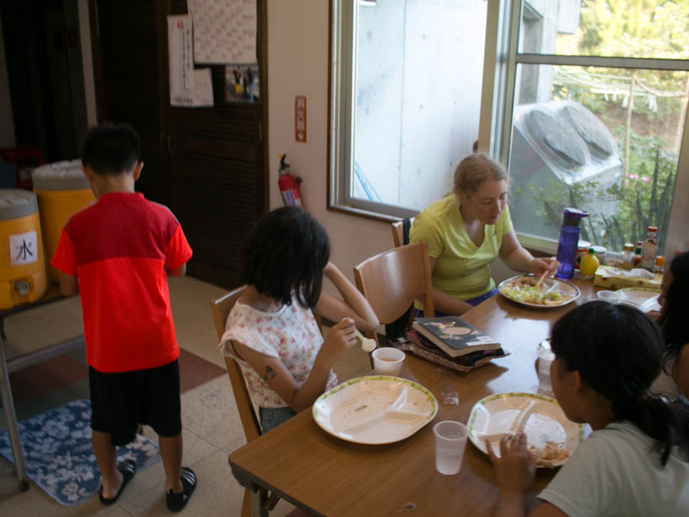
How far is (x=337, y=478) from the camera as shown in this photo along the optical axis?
1.16m

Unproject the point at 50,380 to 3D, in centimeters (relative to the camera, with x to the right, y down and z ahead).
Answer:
(-141, 59, 294)

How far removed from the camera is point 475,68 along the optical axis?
2834mm

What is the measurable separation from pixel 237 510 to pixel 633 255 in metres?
1.71

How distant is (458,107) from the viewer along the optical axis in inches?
116

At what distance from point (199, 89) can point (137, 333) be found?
7.41 feet

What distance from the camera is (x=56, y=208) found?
209 centimetres

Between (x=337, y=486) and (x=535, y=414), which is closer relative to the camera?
(x=337, y=486)

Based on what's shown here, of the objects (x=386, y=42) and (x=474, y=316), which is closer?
(x=474, y=316)

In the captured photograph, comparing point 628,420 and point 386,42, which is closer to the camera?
point 628,420

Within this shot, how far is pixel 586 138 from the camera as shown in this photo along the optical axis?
2.58 meters

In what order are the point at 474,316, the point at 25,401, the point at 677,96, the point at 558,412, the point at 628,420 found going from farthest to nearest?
the point at 25,401, the point at 677,96, the point at 474,316, the point at 558,412, the point at 628,420

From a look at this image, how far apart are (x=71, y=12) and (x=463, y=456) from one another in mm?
5633

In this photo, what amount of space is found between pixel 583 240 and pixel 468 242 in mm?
634

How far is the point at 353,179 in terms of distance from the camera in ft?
10.9

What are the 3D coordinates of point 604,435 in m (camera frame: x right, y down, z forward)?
(0.42, 0.28, 1.00)

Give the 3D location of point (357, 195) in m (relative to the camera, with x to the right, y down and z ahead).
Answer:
(0.07, -0.34, 3.33)

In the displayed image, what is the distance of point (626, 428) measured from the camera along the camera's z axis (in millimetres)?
1006

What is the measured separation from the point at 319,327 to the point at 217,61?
7.49ft

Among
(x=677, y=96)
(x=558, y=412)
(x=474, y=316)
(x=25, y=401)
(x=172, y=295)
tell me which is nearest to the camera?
(x=558, y=412)

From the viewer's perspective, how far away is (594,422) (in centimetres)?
107

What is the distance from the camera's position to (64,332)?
3.45 metres

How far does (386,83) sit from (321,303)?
1.69 m
